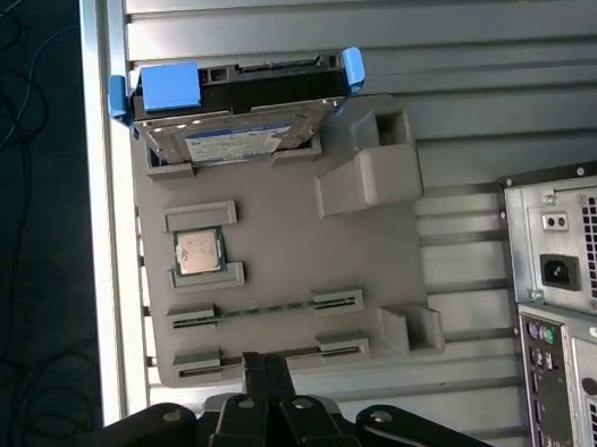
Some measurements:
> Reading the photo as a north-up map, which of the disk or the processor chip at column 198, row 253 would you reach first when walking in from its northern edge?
the disk
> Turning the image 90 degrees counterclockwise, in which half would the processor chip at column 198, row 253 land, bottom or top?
bottom
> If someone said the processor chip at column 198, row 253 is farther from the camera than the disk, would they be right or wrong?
right
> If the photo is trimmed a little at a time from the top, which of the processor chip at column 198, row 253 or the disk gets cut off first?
the disk
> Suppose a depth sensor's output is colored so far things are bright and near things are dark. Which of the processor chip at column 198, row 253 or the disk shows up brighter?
the processor chip
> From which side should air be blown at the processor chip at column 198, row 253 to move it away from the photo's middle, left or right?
right
